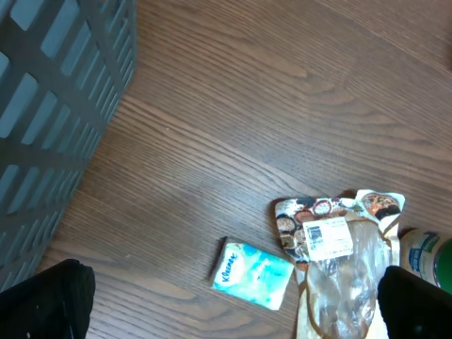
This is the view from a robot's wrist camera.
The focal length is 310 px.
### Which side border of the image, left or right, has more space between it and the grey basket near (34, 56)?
Right.

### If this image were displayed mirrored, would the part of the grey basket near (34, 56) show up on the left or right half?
Right.

